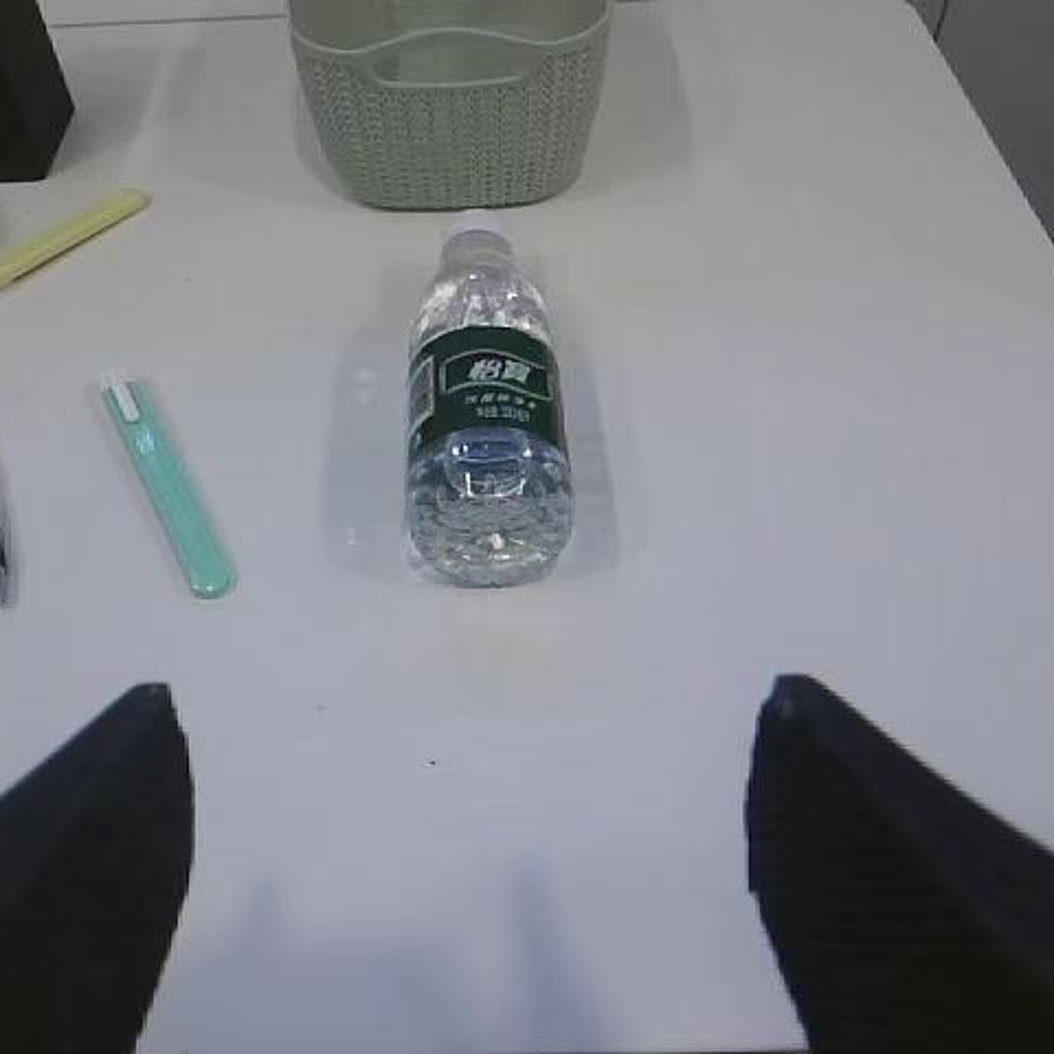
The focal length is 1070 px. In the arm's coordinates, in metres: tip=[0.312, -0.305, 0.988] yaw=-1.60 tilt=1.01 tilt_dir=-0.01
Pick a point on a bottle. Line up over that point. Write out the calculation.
Bottle: pixel (486, 405)
Where the gripper would land: (479, 1009)
Offset right in the image ≈ 0.008 m
Offset up in the image ≈ 0.187 m
Image right, in the arm's axes = (cos(yaw), sin(yaw)) = (cos(-1.60), sin(-1.60)) = (-0.029, -1.000)
Image up, in the arm's axes = (-sin(yaw), cos(yaw)) = (1.000, -0.029)
Move = offset right · image right + offset up · image up = 0.008 · (-0.029, -1.000) + 0.187 · (1.000, -0.029) = (0.187, -0.013) m
Target = tip + move = (0.312, -0.305) + (0.187, -0.013) = (0.499, -0.318) m
Distance to move = √(0.187² + (-0.013)²) = 0.187 m
Lined up to begin with (within 0.02 m)? 0.187 ≥ 0.02, so no
